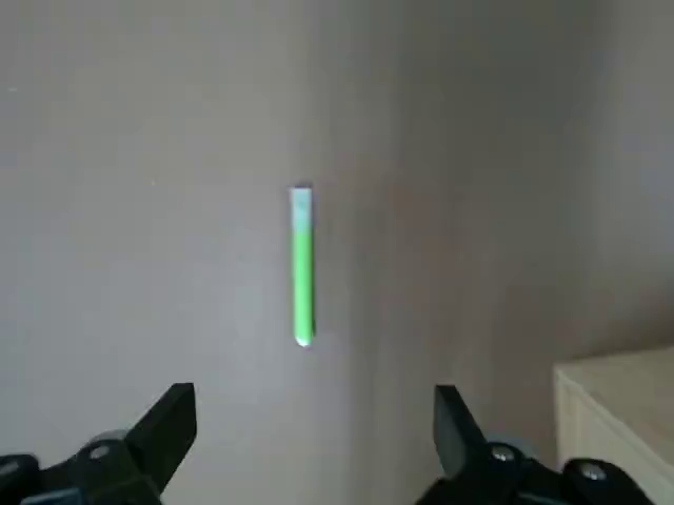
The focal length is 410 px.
[INFO] pixel [284, 176] depth (from camera): 32 cm
[INFO] pixel [429, 80] depth (from camera): 31 cm
[INFO] pixel [253, 395] depth (from camera): 36 cm
[INFO] pixel [500, 49] depth (from camera): 31 cm
[INFO] pixel [135, 240] depth (from camera): 33 cm
